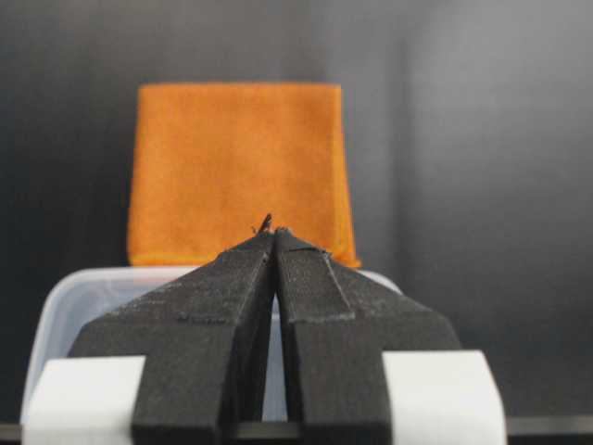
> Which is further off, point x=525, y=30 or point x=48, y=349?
That's point x=525, y=30.
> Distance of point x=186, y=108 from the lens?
It's about 42.4 centimetres away.
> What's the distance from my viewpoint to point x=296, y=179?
40.5 centimetres from the camera.
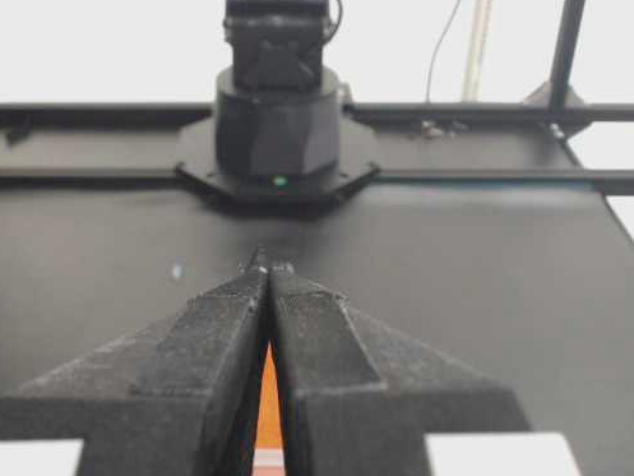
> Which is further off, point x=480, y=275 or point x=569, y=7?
That's point x=569, y=7.
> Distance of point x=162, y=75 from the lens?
It's about 120.3 centimetres away.
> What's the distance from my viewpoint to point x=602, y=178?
77.4 centimetres from the camera.
